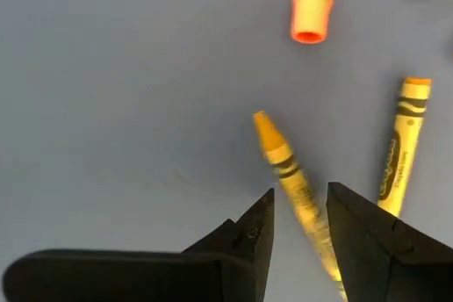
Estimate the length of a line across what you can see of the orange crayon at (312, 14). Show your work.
Physical size ≈ 1.1 cm
Edges: (293, 13), (328, 15)
Size in the image = √((328 - 293)² + (15 - 13)²) = 35 px
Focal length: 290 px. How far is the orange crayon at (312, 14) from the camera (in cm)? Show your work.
Distance from the camera = focal length · physical size / size in the image = 290 · 1.1 / 35 = 9.1 cm
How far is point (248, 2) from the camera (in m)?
0.090
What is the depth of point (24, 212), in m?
0.104
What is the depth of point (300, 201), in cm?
11.2
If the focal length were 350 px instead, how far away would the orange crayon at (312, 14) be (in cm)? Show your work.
Distance from the camera = focal length · physical size / size in the image = 350 · 1.1 / 35 = 11.0 cm
